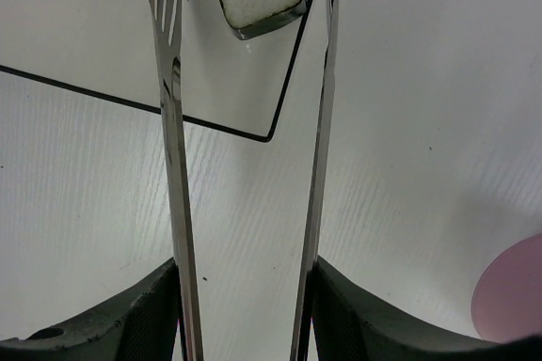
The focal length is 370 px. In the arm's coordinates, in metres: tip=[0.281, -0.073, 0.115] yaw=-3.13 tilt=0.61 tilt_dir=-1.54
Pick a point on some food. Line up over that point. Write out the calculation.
Food: pixel (254, 13)
Spot straight below the gripper: (246, 202)
Offset right in the picture ≈ 0.006 m
Offset up in the picture ≈ 0.108 m
Picture right, in the arm's axes = (cos(yaw), sin(yaw)) = (cos(-3.13), sin(-3.13)) = (-1.000, -0.012)
Picture up, in the arm's axes = (-sin(yaw), cos(yaw)) = (0.012, -1.000)
Move = offset right × picture right + offset up × picture up = 0.006 × (-1.000, -0.012) + 0.108 × (0.012, -1.000) = (-0.005, -0.108) m
New position = tip + move = (0.281, -0.073) + (-0.005, -0.108) = (0.276, -0.181) m
Distance to move = √((-0.005)² + (-0.108)²) = 0.108 m
Lined up before moving (within 0.02 m)? 0.108 ≥ 0.02, so no
